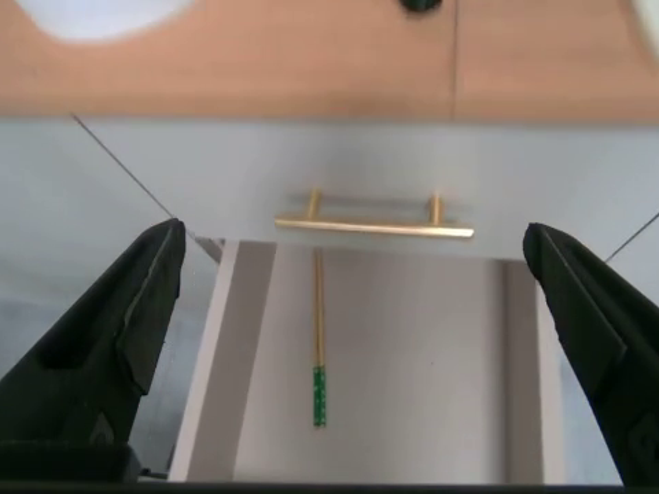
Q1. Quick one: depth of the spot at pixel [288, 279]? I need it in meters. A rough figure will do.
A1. 0.60 meters

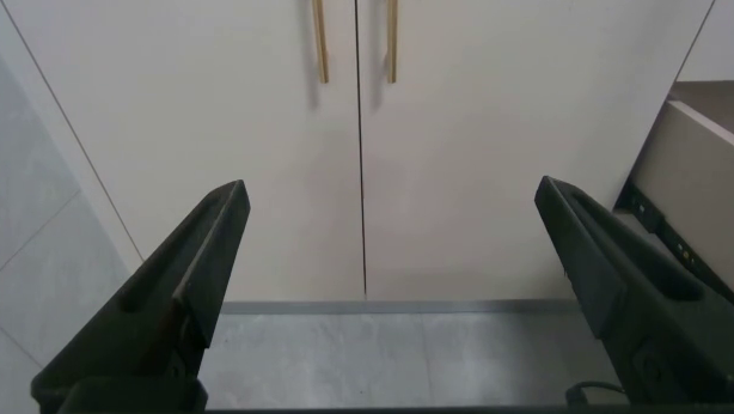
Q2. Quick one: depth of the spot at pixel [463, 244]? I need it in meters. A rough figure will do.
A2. 0.66 meters

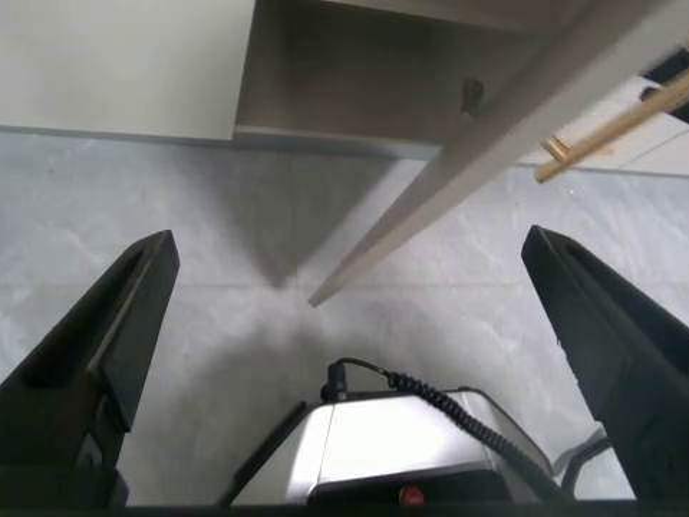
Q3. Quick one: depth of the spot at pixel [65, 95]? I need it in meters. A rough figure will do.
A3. 0.60 meters

